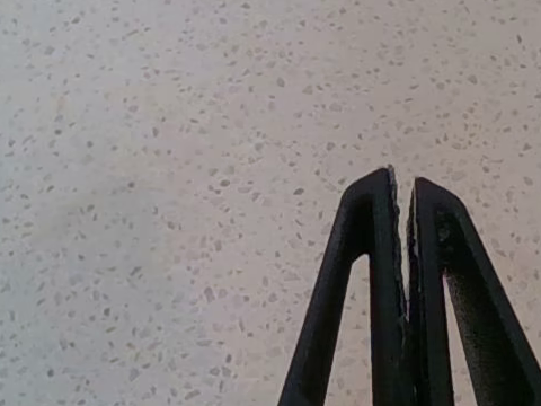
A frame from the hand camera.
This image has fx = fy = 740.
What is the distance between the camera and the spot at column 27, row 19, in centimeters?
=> 34.7 cm
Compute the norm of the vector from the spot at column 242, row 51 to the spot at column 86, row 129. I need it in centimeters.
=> 7.6 cm
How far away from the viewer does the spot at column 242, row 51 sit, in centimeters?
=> 32.5 cm
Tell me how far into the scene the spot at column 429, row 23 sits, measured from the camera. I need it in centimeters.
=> 31.9 cm
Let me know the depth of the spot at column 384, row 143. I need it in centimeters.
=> 29.7 cm
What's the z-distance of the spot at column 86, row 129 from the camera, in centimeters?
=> 31.8 cm
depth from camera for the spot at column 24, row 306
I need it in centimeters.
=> 28.8 cm
